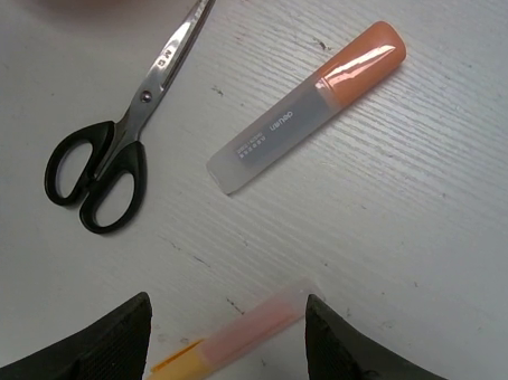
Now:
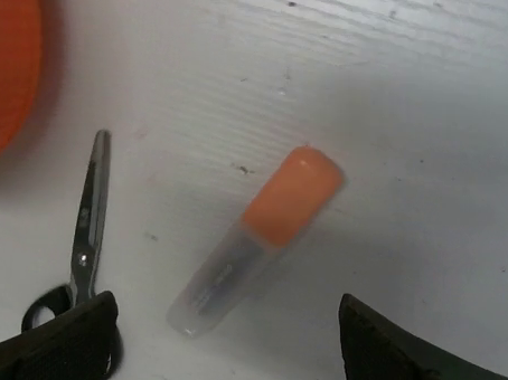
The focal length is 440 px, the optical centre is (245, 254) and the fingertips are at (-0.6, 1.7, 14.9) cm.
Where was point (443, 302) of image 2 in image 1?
[460, 197]
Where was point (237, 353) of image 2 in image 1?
[258, 221]
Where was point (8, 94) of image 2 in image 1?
out of view
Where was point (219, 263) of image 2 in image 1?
[281, 110]
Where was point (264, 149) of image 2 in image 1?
[345, 28]
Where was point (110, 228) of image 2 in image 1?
[183, 74]
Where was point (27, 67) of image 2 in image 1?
out of view
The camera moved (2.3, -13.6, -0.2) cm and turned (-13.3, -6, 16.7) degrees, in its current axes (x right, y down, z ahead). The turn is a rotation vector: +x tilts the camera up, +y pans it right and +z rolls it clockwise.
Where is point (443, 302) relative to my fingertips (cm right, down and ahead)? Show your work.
Match in image 1: (460, 197)
Lens distortion: small
Without the rotation = (460, 197) rotated by (13.3, 6, -16.7) degrees = (495, 5)
Shift in y = 5 - 302 = -297 px
Pixels from centre = 5 - 254 = -249 px
Depth = (focal length × move down - pixels from centre × move ahead) / shift = (440 × (-13.6) - (-249) × (-0.2)) / (-297) = (-5984 - 49.8) / (-297) = -6033.8 / (-297) = 20.3 cm
Right of the camera = (x - centre x) × depth / focal length = (443 - 245) × 20.3 / 440 = 9.1 cm
Down from the camera = (y - centre y) × depth / focal length = (302 - 254) × 20.3 / 440 = 2.2 cm
From the fingertips = (right, down, depth) - fingertips = (9.1, 2.2, 20.3) - (-0.6, 1.7, 14.9) = (9.7, 0.5, 5.4) cm
Between the fingers? no
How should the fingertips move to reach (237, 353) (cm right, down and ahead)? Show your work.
Match in image 1: (258, 221)
Lens distortion: small
Without the rotation = (258, 221) rotated by (13.3, 6, -16.7) degrees = (280, 106)
Shift in y = 106 - 353 = -247 px
Pixels from centre = 106 - 254 = -148 px
Depth = (focal length × move down - pixels from centre × move ahead) / shift = (440 × (-13.6) - (-148) × (-0.2)) / (-247) = (-5984 - 29.6) / (-247) = -6013.6 / (-247) = 24.3 cm
Right of the camera = (x - centre x) × depth / focal length = (237 - 245) × 24.3 / 440 = -0.4 cm
Down from the camera = (y - centre y) × depth / focal length = (353 - 254) × 24.3 / 440 = 5.5 cm
From the fingertips = (right, down, depth) - fingertips = (-0.4, 5.5, 24.3) - (-0.6, 1.7, 14.9) = (0.2, 3.8, 9.4) cm
Between the fingers? no
